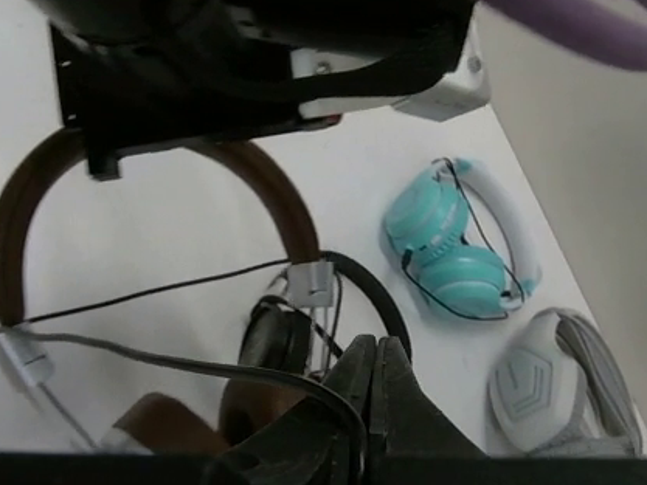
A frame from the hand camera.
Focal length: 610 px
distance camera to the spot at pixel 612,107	0.66 m
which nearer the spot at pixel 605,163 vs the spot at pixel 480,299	The spot at pixel 480,299
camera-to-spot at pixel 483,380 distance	0.61 m
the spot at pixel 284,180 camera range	0.32 m
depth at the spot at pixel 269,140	0.58 m
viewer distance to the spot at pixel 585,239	0.73 m
